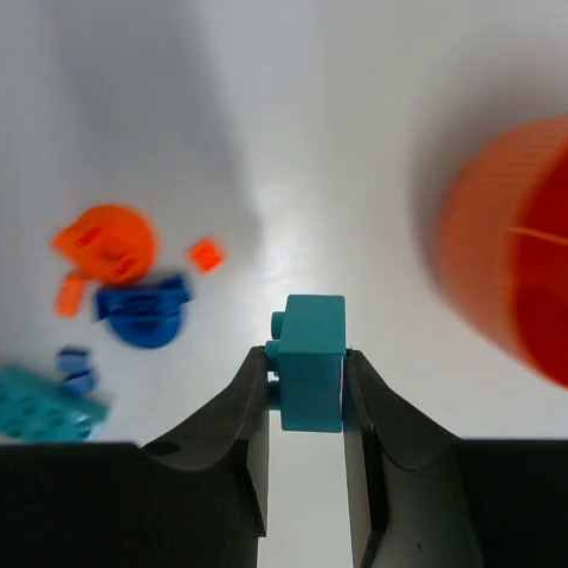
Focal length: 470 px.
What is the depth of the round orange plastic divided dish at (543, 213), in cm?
24.6
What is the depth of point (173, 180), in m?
0.26
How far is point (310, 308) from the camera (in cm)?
14.6
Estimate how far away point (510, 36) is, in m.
0.28
